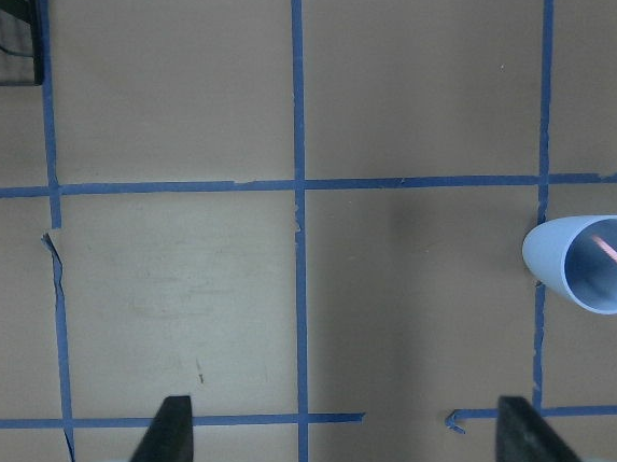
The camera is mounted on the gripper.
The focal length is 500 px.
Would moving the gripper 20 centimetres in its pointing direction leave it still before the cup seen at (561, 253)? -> yes
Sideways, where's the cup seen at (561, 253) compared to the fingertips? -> 20.3 centimetres to the right
